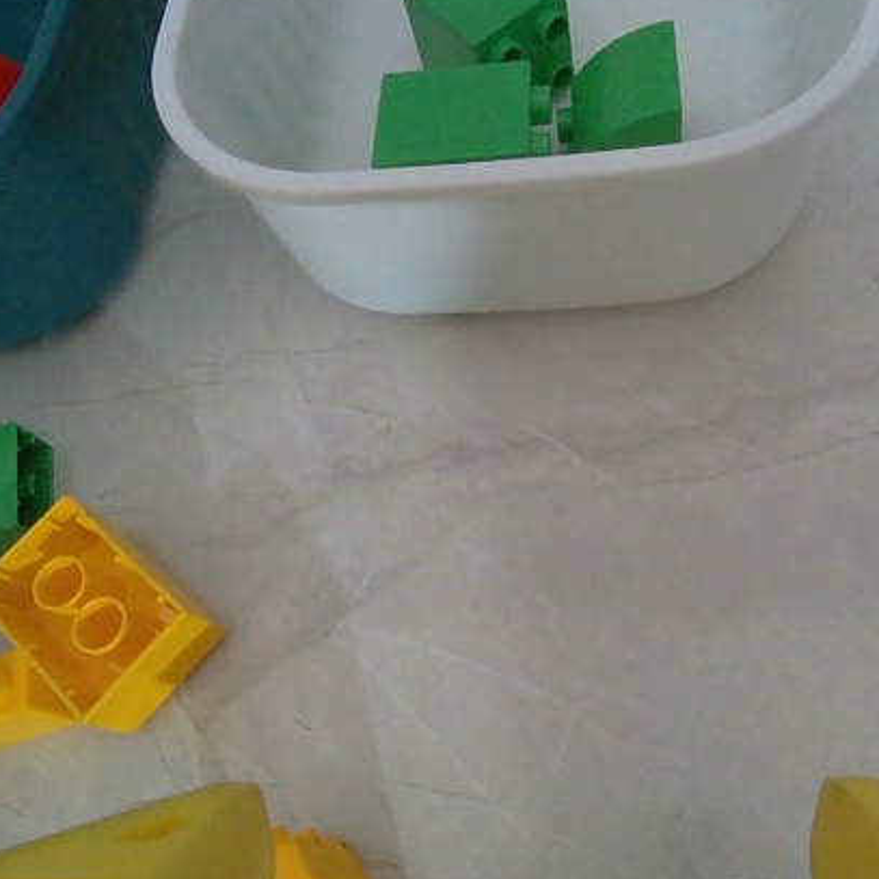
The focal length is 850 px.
Gripper needs to line up with the green brick at 452,115. Right or left? Left
For the gripper to avoid the green brick at 452,115, is the correct image-space direction down or up? Down
Determine whether a 20 cm forward translation of the gripper moves the fingertips beyond the point level with the green brick at 452,115. Answer yes or no. Yes
